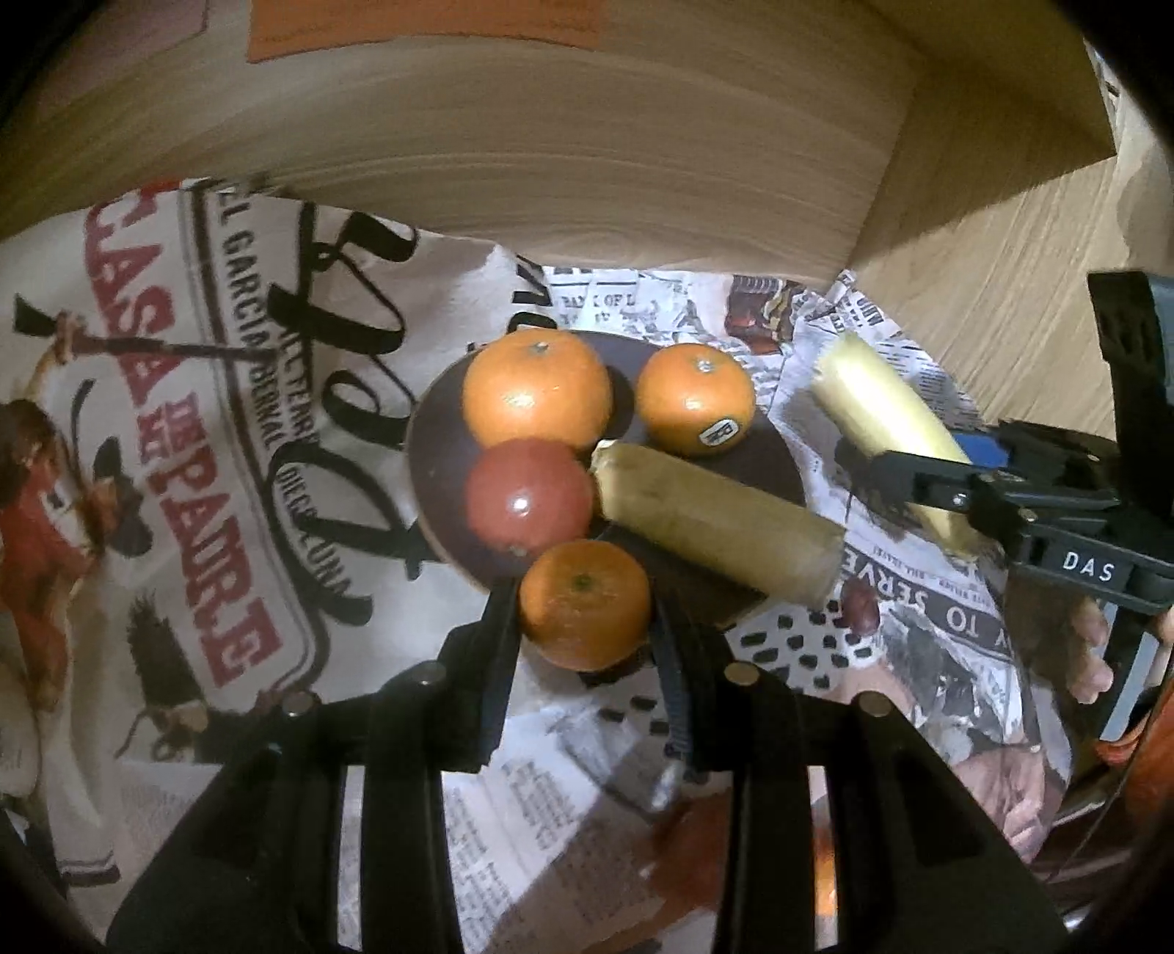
- Is it true that the small dark brown round fruit located at (858, 597) is anywhere but the right half of the image?
(A) yes
(B) no
- B
- Is the claim 'the small dark brown round fruit located at (858, 597) is not on the left side of the photo' correct?
(A) yes
(B) no
- A
